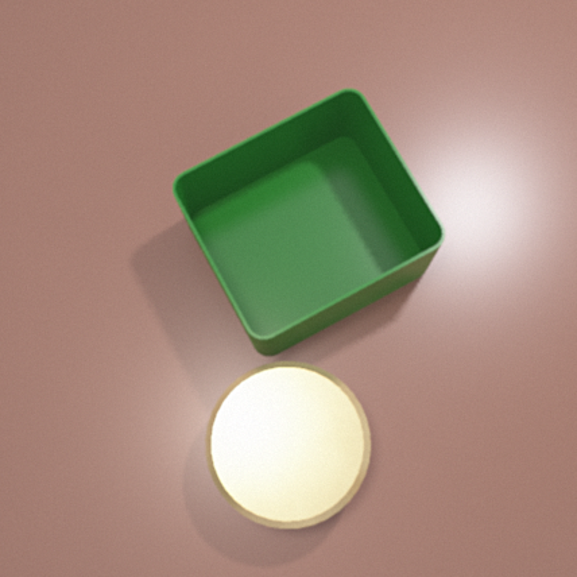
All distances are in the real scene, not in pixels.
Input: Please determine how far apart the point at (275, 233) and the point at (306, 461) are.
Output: around 0.136m
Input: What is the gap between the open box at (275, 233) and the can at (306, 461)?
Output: around 0.008m
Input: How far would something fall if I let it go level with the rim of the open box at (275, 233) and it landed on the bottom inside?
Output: around 0.056m
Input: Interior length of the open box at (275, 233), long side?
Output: around 0.109m
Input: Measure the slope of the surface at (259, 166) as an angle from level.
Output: around 90°
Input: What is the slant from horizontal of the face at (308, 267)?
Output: around 0°
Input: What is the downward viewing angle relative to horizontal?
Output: around 76°
